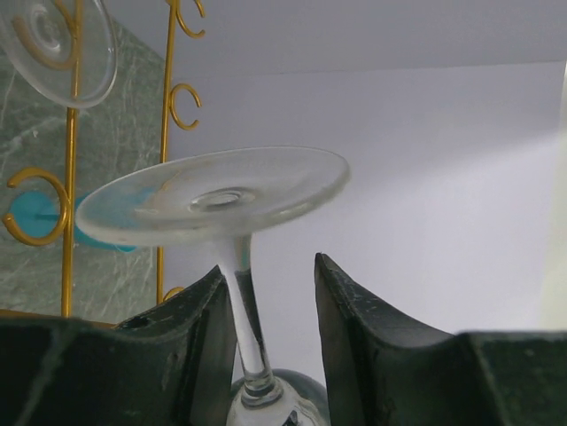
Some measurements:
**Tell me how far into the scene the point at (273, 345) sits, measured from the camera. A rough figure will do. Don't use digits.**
eighty-two centimetres

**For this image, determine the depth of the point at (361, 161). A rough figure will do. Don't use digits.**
seventy-eight centimetres

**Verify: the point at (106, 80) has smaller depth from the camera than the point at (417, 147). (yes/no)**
yes

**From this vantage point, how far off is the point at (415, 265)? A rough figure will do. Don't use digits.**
seventy-six centimetres

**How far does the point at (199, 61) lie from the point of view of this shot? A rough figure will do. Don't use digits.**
seventy-nine centimetres

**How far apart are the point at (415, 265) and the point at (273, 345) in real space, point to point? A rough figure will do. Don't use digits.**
thirty-seven centimetres

